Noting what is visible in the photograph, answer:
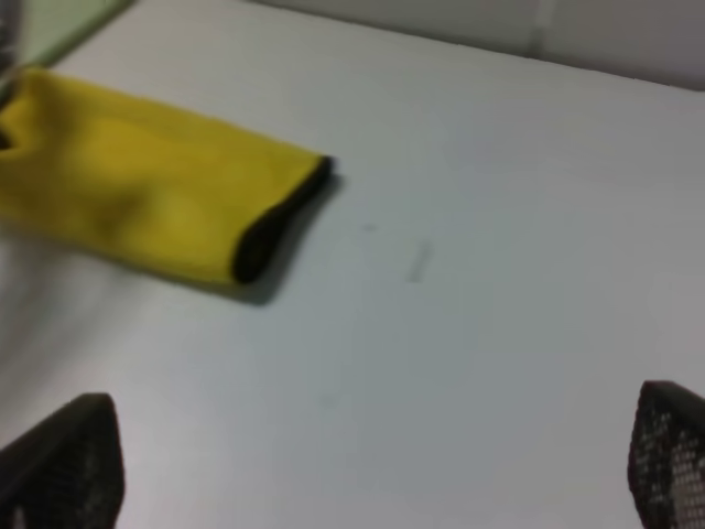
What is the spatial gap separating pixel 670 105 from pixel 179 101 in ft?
1.452

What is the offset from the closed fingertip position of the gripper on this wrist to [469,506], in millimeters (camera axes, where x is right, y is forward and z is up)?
(60, 249, -102)

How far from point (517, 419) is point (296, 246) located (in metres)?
0.200

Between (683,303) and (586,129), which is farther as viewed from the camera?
(586,129)

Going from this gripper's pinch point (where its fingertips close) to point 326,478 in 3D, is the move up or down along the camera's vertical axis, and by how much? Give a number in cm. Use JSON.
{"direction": "down", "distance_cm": 9.1}

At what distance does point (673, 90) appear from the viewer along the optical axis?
0.621 meters

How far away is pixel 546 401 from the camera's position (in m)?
0.412

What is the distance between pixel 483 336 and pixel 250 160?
9.25 inches

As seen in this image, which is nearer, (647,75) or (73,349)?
(73,349)

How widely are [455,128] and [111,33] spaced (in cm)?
36.8

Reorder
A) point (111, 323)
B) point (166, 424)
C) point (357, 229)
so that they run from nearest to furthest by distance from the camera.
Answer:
point (166, 424)
point (111, 323)
point (357, 229)

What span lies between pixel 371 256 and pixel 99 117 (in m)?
0.269

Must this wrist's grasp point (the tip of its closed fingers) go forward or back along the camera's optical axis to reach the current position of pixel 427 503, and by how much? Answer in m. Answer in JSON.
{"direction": "forward", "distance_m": 0.251}

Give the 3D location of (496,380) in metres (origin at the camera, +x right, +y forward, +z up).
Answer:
(0.088, 0.421, -0.073)

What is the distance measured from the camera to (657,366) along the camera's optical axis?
0.427 m

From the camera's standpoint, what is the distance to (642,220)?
1.681 ft

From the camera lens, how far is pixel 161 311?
0.460 m

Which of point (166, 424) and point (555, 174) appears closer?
point (166, 424)

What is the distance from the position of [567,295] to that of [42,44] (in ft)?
1.790

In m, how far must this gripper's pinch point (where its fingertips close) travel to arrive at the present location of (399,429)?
0.289

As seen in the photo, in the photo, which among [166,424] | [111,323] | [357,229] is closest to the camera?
[166,424]

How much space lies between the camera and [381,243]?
0.500 meters

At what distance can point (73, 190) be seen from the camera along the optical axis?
514mm

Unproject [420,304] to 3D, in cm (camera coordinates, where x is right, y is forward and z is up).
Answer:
(4.5, 46.2, -2.7)

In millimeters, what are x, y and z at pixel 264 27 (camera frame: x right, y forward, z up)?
(-93, 697, 245)

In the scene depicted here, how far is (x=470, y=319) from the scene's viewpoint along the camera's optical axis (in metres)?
0.453

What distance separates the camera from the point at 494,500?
371mm
